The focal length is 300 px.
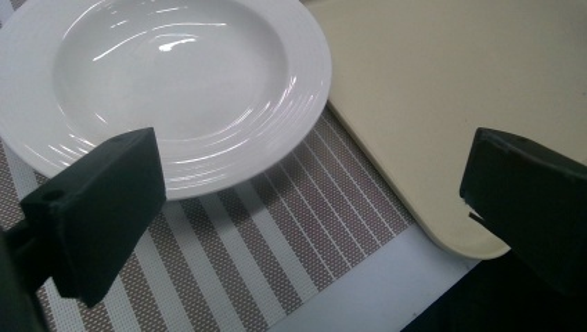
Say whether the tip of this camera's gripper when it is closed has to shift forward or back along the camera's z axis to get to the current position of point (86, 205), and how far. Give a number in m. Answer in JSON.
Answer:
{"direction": "back", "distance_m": 0.049}

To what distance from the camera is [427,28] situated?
0.294 metres

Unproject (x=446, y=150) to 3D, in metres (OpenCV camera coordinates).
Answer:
(0.118, -0.013, 0.232)

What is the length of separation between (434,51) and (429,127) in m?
0.089

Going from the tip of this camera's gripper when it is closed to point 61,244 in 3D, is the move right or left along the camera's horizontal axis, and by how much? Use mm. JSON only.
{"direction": "left", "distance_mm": 47}

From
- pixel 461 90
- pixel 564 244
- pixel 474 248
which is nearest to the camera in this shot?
pixel 564 244

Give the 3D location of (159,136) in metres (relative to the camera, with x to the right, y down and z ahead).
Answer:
(-0.090, -0.020, 0.201)

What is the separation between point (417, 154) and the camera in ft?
0.745

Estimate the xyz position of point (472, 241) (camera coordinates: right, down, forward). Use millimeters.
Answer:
(121, 51, 202)

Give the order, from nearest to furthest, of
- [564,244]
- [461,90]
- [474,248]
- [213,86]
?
[564,244], [474,248], [213,86], [461,90]

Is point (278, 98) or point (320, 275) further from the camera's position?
point (278, 98)

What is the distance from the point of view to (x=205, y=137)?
20.5 cm

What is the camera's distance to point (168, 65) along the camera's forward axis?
0.228m

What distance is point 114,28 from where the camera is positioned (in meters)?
0.226

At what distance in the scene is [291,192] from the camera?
0.201 meters

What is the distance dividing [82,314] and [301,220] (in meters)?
0.128

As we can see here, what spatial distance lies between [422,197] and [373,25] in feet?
0.568

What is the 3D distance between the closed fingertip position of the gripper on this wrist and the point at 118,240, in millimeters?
63

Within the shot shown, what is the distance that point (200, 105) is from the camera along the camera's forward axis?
0.710 ft

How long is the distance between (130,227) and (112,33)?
0.215 meters

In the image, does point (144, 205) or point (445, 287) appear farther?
point (445, 287)

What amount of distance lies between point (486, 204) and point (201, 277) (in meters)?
0.148

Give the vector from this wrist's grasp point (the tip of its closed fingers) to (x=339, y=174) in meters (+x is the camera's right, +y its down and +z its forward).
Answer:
(0.028, 0.011, 0.104)

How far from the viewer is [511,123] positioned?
253mm

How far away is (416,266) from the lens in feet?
0.624

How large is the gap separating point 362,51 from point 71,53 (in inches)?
8.81

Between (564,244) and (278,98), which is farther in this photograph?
(278,98)
